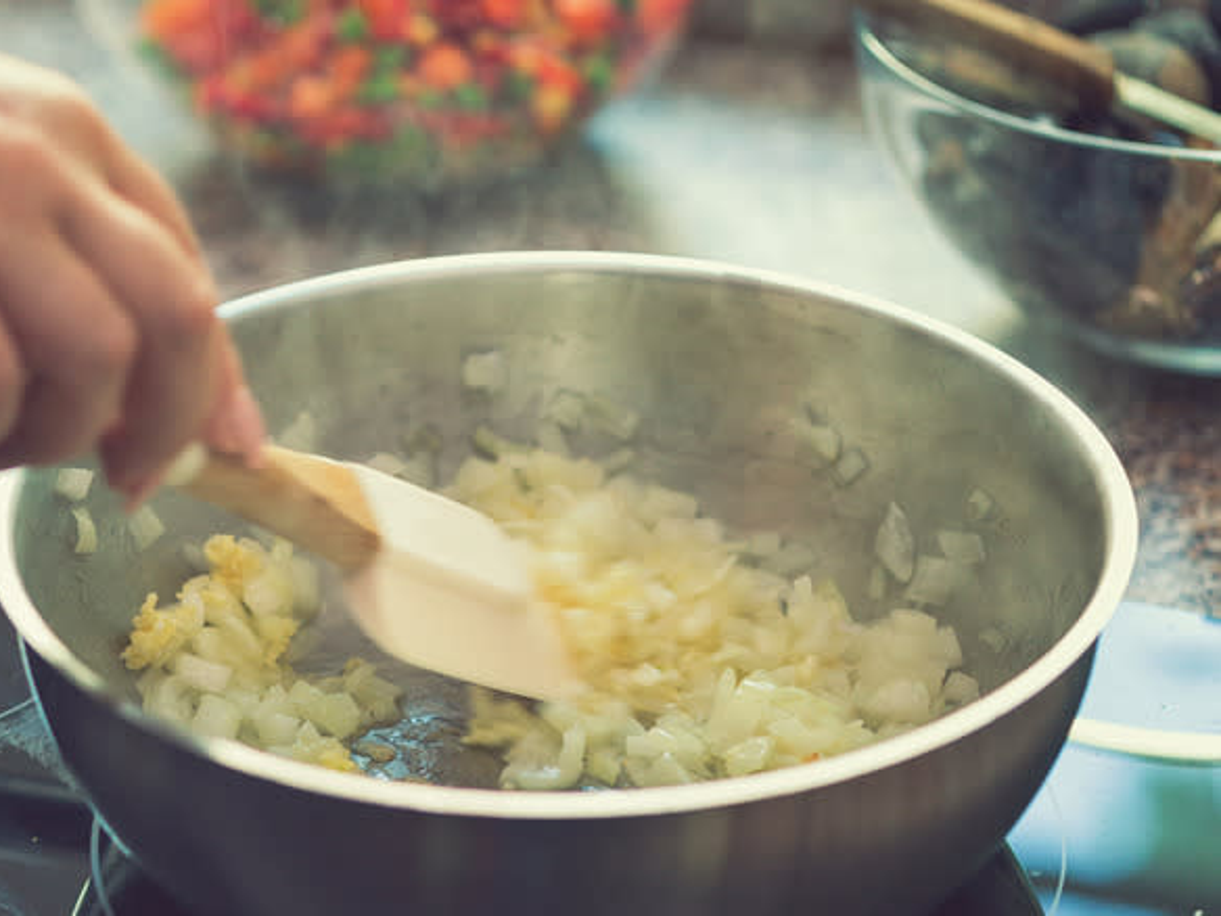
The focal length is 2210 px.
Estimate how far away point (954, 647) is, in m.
0.55
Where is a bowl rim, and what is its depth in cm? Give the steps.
Position in the image: (634, 795)
Endpoints: (7, 611), (1136, 544)
Size in the image = √((1136 - 7)² + (611 - 544)²) = 1131 px
Actual size ≈ 21.6 cm
Depth = focal length × actual size / size in the image = 2210 × 21.6 / 1131 = 42.2 cm
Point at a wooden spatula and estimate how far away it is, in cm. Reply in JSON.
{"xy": [366, 536], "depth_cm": 50.5}
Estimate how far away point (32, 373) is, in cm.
39.3
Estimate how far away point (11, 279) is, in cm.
38.0
